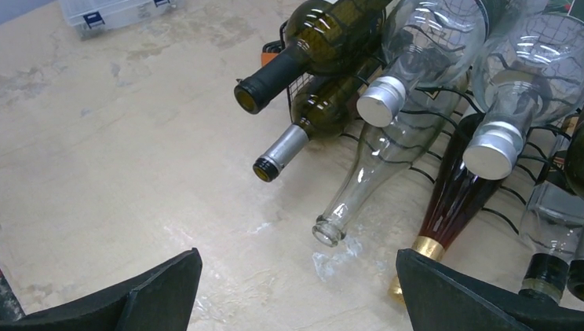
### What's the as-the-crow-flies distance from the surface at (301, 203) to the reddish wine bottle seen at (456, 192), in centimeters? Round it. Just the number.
17

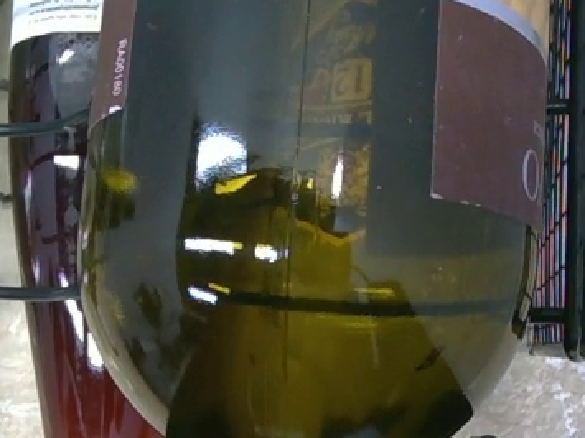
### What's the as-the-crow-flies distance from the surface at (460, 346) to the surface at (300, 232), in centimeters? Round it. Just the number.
3

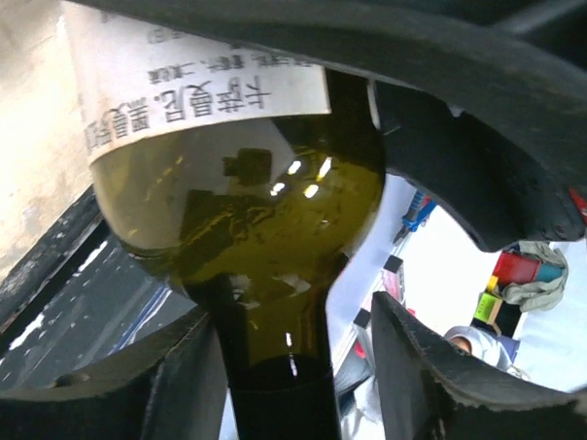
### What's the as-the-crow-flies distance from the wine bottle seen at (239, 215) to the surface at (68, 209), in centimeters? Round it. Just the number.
16

